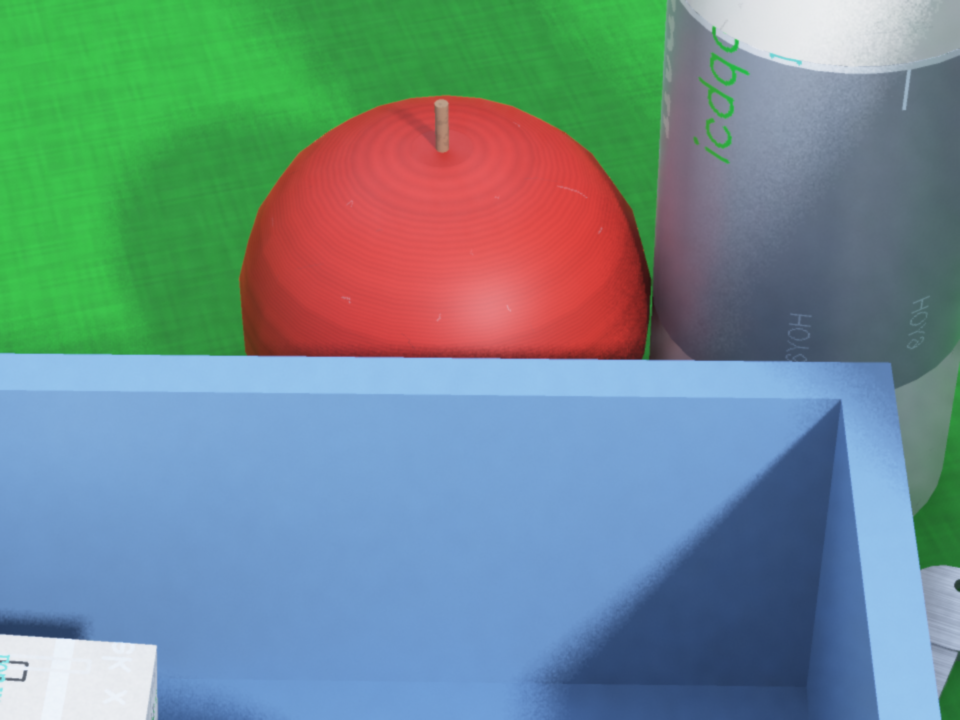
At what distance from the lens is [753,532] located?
441mm

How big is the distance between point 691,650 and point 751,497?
40mm

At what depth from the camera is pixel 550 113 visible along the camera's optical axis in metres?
0.602

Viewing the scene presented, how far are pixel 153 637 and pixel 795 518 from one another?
0.385 ft

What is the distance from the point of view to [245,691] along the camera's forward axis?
0.469 metres

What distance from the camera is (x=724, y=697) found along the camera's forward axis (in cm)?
46.7

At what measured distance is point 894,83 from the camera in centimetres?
42.3

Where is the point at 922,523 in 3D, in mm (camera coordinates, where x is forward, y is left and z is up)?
(503, -87, -32)

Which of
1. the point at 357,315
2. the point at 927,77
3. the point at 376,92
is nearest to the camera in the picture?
the point at 927,77

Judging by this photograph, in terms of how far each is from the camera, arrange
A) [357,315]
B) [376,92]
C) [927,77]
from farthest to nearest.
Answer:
[376,92] → [357,315] → [927,77]

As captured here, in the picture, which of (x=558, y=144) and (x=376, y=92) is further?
(x=376, y=92)

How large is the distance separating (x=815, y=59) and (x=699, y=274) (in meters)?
0.058

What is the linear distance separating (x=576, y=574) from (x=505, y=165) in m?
0.077

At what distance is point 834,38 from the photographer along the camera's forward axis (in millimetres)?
417

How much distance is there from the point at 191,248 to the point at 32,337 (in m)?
0.043

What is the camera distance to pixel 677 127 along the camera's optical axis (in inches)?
17.84

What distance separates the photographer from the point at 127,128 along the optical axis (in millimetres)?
599

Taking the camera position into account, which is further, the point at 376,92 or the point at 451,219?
the point at 376,92

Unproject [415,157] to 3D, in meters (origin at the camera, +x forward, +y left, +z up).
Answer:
(0.471, 0.012, 0.037)

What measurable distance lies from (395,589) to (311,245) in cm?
6.5

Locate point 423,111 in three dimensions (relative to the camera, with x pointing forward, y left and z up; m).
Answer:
(0.485, 0.011, 0.047)

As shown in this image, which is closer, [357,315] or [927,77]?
[927,77]

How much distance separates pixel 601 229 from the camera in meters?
0.475
